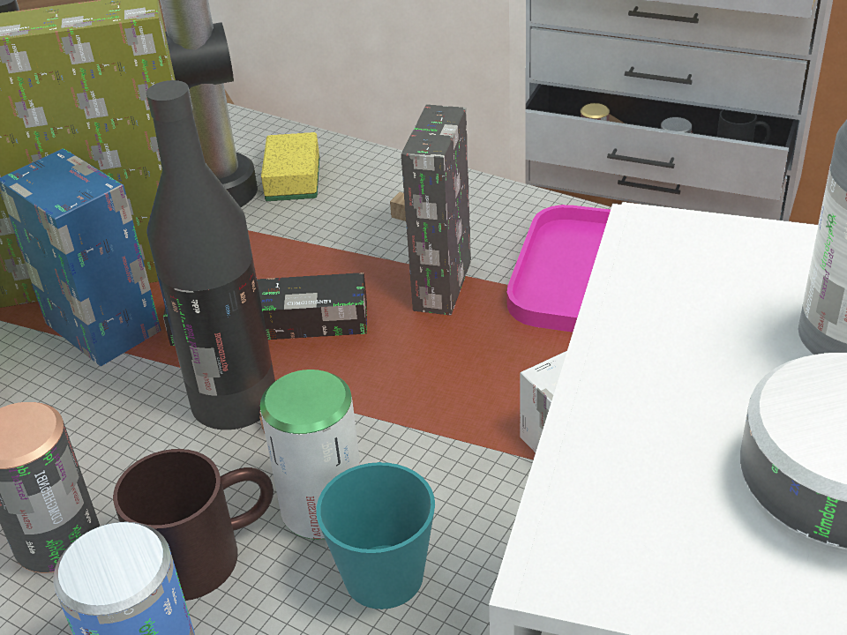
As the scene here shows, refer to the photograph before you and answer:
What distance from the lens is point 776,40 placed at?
244.7 cm

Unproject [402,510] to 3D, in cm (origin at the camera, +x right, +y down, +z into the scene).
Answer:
(-1.5, 14.1, 84.0)

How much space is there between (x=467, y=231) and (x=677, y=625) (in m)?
0.71

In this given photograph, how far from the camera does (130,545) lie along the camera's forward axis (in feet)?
2.42

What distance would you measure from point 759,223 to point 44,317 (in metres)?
0.72

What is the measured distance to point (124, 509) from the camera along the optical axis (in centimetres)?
83.0

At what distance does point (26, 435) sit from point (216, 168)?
477mm

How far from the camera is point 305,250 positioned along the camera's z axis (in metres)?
1.17

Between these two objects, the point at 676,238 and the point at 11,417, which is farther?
the point at 11,417

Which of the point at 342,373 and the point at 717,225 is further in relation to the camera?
the point at 342,373

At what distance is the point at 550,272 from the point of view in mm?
1114

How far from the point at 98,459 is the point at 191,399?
0.09m

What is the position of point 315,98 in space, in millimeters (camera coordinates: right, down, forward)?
(-230, -467, 2440)

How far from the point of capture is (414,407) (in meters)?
0.98

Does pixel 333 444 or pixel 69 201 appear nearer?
pixel 333 444

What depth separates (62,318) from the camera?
3.464ft

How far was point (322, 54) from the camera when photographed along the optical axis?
2.36m
